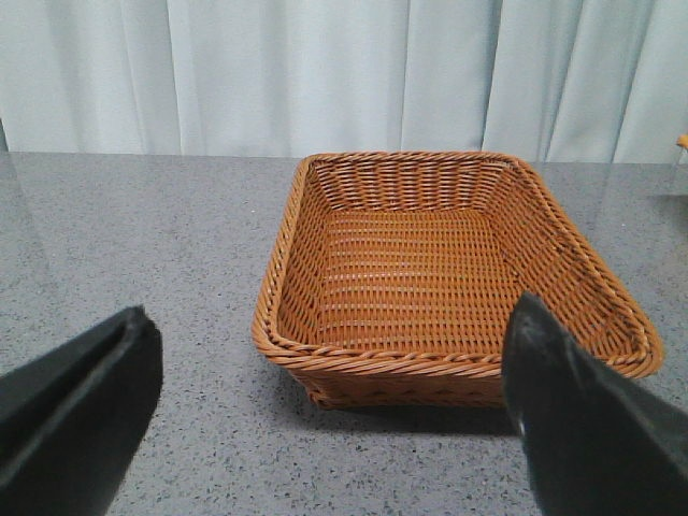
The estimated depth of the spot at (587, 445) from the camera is 0.079 meters.
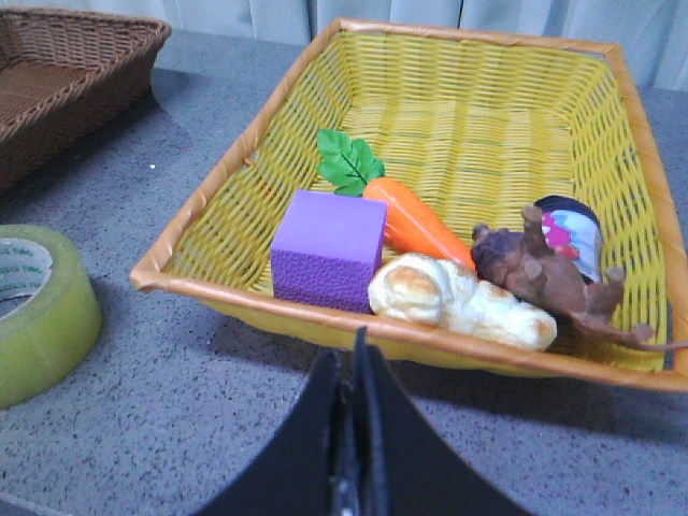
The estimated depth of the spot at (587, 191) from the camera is 0.429 meters.
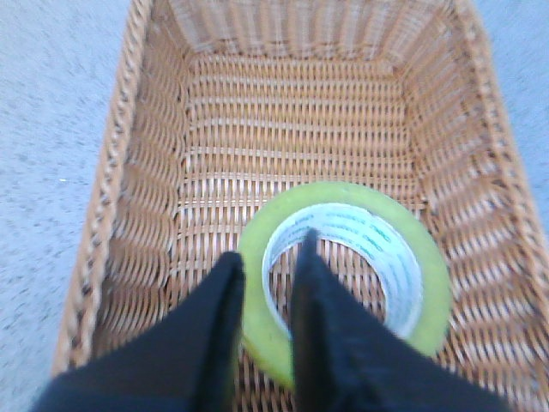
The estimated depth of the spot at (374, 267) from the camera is 0.259 meters.
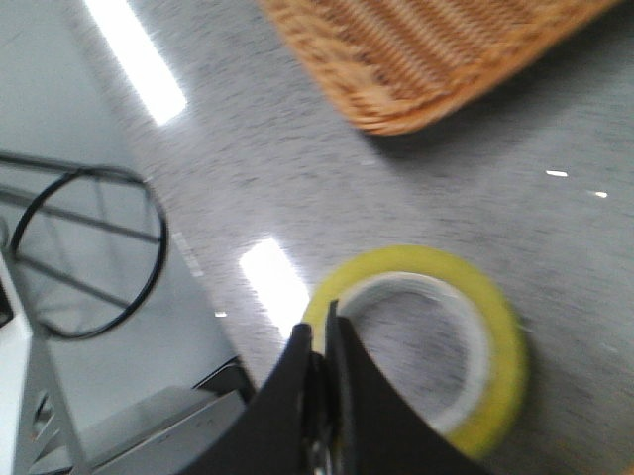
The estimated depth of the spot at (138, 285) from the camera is 1.263 meters.
